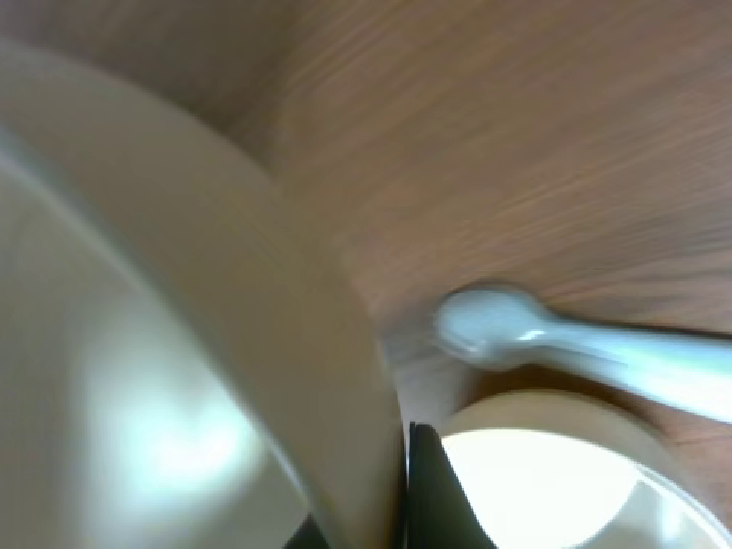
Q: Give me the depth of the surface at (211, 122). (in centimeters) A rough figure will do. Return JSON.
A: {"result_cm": 30}
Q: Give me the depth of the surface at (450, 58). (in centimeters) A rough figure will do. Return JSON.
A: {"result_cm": 23}
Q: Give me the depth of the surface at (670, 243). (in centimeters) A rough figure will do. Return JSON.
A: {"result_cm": 21}
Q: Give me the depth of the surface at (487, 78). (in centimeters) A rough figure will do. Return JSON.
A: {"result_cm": 22}
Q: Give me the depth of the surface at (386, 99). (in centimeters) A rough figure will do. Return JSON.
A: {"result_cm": 25}
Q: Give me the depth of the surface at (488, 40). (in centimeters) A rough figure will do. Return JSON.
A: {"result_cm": 22}
